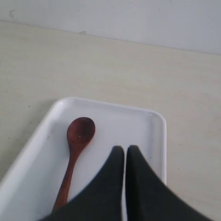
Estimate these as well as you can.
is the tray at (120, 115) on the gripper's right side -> No.
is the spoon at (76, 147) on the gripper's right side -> No.
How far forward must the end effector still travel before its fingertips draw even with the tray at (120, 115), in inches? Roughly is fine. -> 10 inches.
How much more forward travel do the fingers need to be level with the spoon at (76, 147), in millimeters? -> 182 millimeters.
